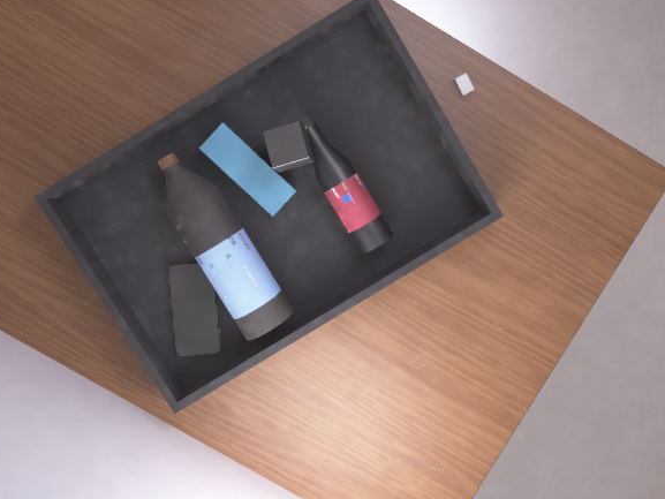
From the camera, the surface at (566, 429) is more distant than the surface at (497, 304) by 0.67 m.
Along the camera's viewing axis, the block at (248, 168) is 1.34 m out.
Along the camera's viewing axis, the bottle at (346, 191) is 1.32 m out.
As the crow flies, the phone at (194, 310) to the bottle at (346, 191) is 0.32 m.
